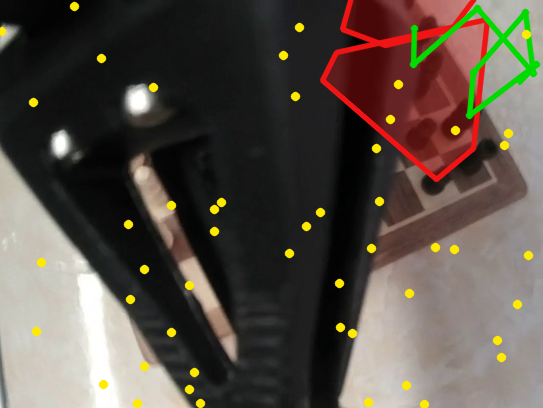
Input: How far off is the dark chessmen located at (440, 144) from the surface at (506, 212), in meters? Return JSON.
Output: {"answer_m": 0.079}
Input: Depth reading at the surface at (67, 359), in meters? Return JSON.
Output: {"answer_m": 0.268}
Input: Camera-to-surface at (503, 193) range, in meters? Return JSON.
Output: {"answer_m": 0.284}
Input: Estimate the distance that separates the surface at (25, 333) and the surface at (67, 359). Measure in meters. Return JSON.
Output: {"answer_m": 0.036}
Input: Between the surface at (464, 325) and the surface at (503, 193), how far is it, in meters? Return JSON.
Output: {"answer_m": 0.098}
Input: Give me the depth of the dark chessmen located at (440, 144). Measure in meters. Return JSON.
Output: {"answer_m": 0.292}
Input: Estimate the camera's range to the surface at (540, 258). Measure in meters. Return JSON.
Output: {"answer_m": 0.299}
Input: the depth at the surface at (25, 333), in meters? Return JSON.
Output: {"answer_m": 0.271}
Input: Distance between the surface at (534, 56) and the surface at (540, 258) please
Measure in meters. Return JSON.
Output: {"answer_m": 0.187}
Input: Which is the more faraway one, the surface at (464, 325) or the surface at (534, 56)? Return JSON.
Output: {"answer": "surface at (534, 56)"}
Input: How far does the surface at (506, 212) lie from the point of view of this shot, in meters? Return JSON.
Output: {"answer_m": 0.307}
